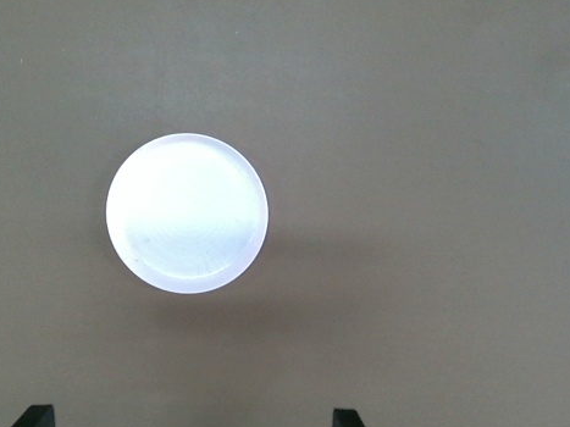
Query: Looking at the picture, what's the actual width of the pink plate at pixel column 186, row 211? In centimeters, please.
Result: Approx. 18.6 cm.
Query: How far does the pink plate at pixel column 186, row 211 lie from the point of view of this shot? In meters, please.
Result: Approx. 0.550 m.
